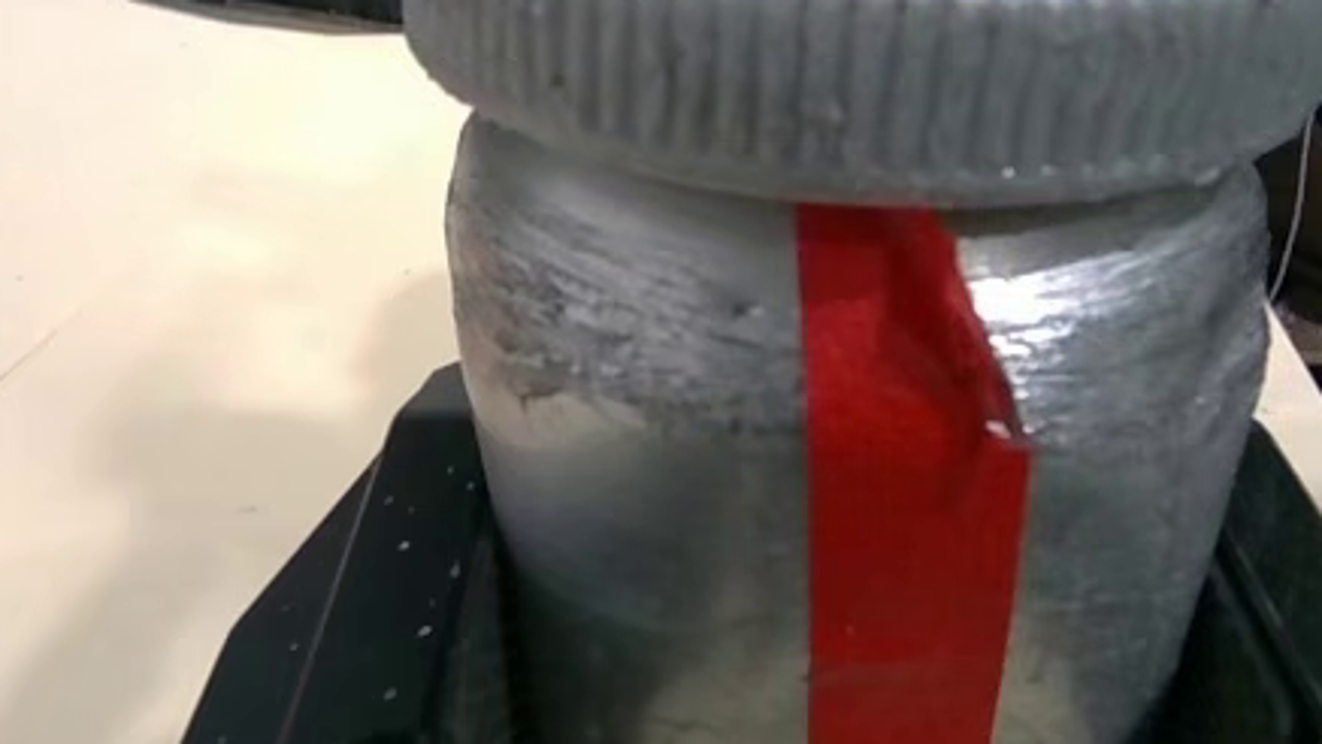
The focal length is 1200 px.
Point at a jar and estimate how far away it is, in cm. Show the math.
Position in the image: (863, 603)
Opposite edges: (473, 408), (1250, 408)
Size in pixels = 1250 − 473 = 777 px
Real size ≈ 4.1 cm
Distance from the camera = focal length × real size / size in pixels = 1200 × 4.1 / 777 = 6.3 cm
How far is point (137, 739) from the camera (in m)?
0.237
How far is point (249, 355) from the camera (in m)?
0.359
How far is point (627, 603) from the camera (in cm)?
6.1
